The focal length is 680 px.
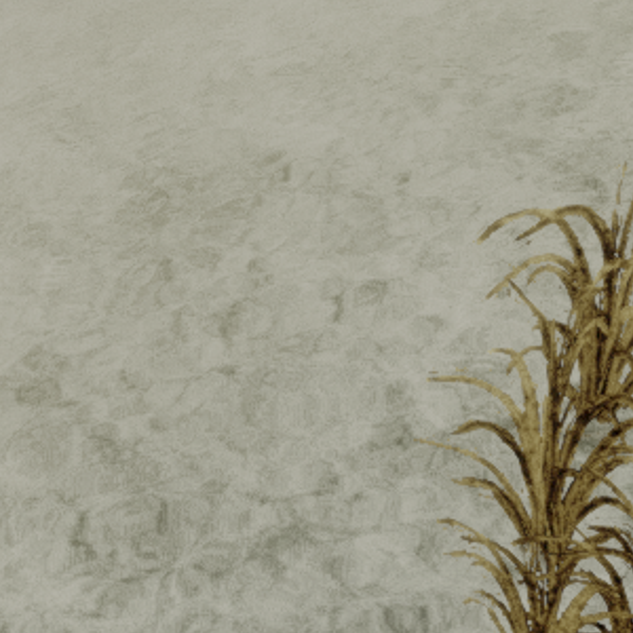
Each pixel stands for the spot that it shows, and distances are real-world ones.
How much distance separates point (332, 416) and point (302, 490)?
52 cm

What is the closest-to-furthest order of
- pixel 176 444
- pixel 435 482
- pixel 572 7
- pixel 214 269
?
pixel 435 482
pixel 176 444
pixel 214 269
pixel 572 7

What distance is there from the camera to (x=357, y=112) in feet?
21.7

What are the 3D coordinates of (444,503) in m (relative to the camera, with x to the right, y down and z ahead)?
(0.62, 0.95, 3.64)

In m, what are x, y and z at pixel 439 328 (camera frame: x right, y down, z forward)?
(0.74, 0.07, 4.49)

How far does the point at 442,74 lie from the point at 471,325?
3381 mm

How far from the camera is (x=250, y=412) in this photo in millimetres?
4224

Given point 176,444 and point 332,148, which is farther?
point 332,148

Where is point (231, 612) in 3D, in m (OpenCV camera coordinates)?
(-0.44, 1.47, 3.35)

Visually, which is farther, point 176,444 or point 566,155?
point 566,155

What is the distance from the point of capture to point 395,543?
352 centimetres

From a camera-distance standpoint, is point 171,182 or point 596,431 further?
point 171,182

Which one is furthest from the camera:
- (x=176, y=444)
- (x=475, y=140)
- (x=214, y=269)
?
(x=475, y=140)

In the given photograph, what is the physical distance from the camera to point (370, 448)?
393 cm

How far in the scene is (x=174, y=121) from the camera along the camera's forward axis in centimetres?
719

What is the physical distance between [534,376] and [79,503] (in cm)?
277

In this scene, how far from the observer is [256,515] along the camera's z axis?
3.71 metres

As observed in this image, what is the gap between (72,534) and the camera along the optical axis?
3.77m

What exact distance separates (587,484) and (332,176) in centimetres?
382

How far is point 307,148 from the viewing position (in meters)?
6.31

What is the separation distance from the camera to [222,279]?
5.17 meters

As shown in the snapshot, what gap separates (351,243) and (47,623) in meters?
3.29

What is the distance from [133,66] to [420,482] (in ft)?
22.8
